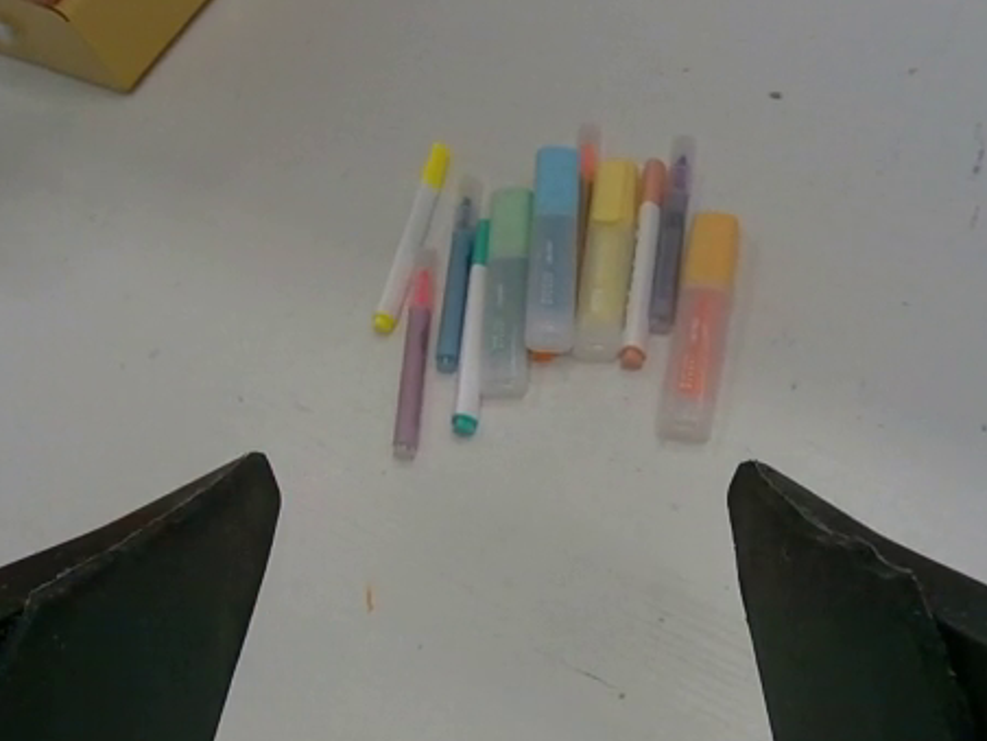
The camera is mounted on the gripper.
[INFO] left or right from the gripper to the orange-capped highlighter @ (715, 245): right
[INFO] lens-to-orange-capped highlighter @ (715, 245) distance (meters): 0.417
